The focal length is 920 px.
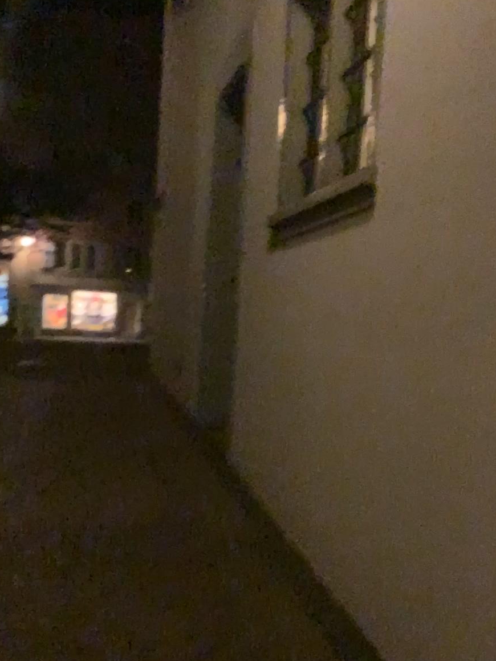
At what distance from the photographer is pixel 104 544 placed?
491 cm

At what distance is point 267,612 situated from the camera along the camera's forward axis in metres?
4.04

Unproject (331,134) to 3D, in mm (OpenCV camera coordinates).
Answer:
(389, -915, 4352)

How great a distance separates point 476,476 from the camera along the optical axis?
245 centimetres

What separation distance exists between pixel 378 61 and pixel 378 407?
129 cm

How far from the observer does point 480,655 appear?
7.68 feet

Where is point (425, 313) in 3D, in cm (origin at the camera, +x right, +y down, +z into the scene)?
(56, -5, 289)

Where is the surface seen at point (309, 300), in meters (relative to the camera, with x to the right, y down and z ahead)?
(0.29, -0.14, 4.34)

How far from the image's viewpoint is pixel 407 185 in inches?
123

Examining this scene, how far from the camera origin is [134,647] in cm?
363

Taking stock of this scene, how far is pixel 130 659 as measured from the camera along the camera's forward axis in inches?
138

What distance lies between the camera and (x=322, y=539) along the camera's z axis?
385 cm

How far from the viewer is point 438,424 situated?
8.93 ft
